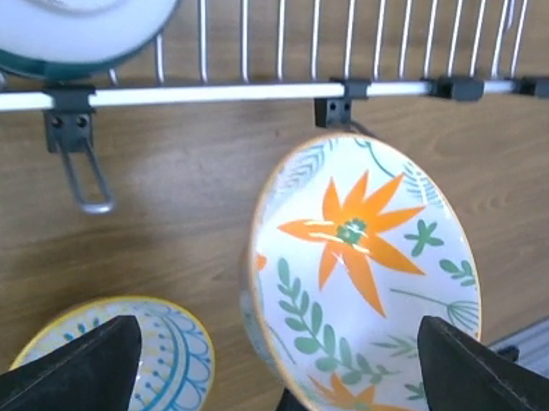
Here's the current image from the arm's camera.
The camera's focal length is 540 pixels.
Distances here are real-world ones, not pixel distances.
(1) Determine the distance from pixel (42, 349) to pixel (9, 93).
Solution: 12.9 cm
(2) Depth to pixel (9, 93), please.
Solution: That's 22.0 cm.
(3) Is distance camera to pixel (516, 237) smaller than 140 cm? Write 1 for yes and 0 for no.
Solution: 1
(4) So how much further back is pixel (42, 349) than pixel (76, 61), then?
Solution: Pixel (42, 349) sits 6.9 cm further back.
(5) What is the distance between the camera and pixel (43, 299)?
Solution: Depth: 32.4 cm.
